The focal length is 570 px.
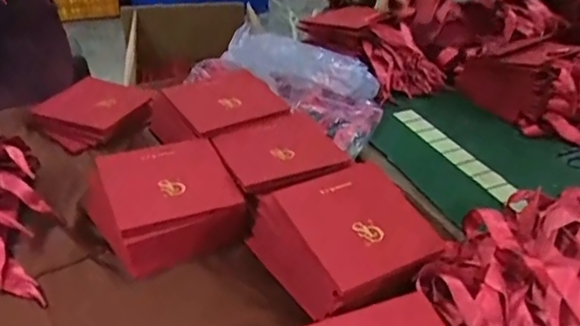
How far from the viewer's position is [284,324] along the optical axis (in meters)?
0.563

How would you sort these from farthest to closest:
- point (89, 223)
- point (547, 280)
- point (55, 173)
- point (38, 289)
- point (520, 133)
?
point (520, 133) → point (55, 173) → point (89, 223) → point (38, 289) → point (547, 280)

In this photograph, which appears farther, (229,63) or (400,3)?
(400,3)

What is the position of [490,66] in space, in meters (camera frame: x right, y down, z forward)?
(0.323, -0.155, 0.915)

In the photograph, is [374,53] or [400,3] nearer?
[374,53]

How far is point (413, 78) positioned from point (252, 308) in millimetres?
541

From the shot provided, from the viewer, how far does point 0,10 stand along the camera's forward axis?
108.3cm

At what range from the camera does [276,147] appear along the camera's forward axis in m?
0.726

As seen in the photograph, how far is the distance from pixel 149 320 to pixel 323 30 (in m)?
0.556

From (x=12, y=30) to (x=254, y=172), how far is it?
713 millimetres

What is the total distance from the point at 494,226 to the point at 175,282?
350mm

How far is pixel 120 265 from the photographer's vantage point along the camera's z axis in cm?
62.9

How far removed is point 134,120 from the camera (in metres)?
0.837

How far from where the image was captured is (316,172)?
67.3 cm

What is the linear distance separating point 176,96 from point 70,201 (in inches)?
7.98

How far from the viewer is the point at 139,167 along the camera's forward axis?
681 millimetres

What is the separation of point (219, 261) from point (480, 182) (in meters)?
0.375

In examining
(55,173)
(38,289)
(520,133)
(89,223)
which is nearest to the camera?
(38,289)

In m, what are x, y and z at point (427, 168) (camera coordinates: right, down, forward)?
(0.202, 0.009, 0.839)

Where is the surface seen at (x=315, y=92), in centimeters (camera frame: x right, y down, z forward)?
(3.8, -10.5, 85.4)

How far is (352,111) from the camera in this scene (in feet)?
2.766

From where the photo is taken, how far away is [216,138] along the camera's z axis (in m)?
0.737
